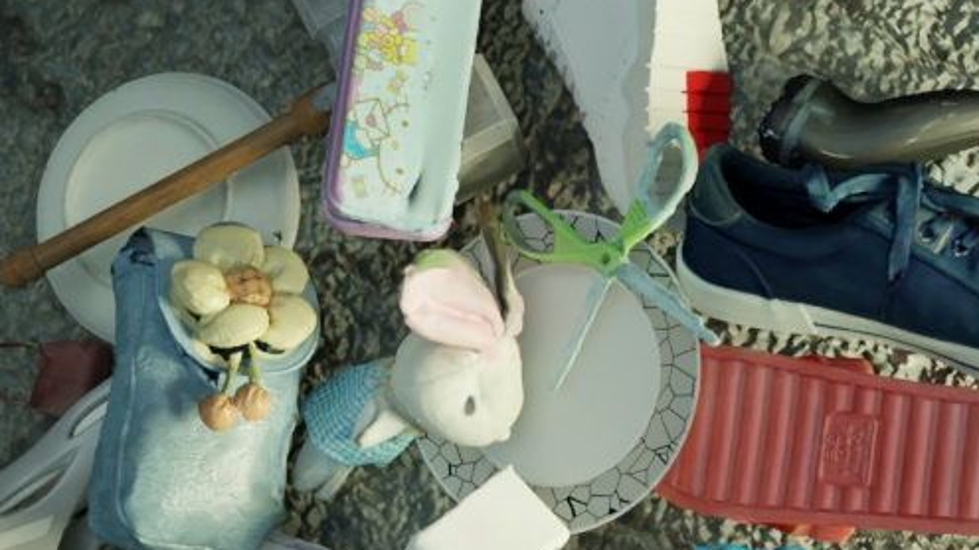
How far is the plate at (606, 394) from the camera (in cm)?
105.6
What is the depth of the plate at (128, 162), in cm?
114.7
